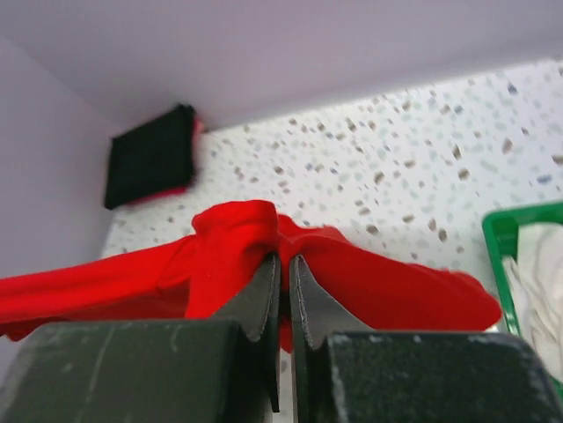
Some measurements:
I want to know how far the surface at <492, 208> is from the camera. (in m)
0.526 m.
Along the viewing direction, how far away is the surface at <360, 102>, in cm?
72.6 cm.
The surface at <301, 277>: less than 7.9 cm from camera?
No.
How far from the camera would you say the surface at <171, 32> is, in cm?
67.4 cm.
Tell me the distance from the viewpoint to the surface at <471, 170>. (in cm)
56.4 cm.
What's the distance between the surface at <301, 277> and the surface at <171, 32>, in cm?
72.0 cm.
